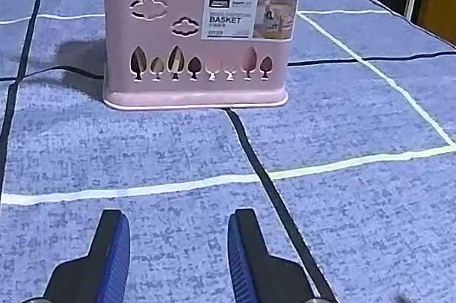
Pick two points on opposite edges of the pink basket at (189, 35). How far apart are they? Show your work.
Physical size ≈ 13.8 cm
Opposite edges: (105, 9), (296, 8)
Size in the image = √((296 − 105)² + (9 − 8)²) = 191 px
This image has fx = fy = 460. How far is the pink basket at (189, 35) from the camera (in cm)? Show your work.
Distance = focal length × physical size ÷ size in the image = 460 × 13.8 ÷ 191 = 33.2 cm
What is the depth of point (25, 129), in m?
0.30
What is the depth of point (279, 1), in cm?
32.1
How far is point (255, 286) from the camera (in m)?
0.08
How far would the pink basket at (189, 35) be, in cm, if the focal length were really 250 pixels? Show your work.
Distance = focal length × physical size ÷ size in the image = 250 × 13.8 ÷ 191 = 18.1 cm
